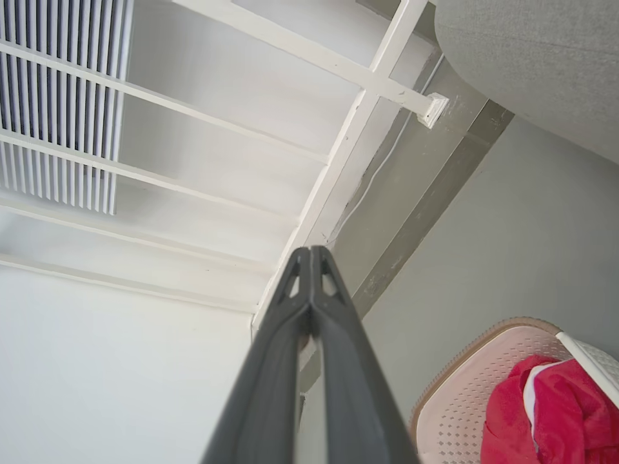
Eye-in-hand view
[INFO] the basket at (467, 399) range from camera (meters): 0.45
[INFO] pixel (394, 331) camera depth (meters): 0.79
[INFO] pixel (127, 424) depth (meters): 0.92
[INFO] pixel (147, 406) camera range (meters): 0.95
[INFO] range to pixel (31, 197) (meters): 0.86
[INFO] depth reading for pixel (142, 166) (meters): 0.98
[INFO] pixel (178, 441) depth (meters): 0.97
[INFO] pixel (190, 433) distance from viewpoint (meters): 0.99
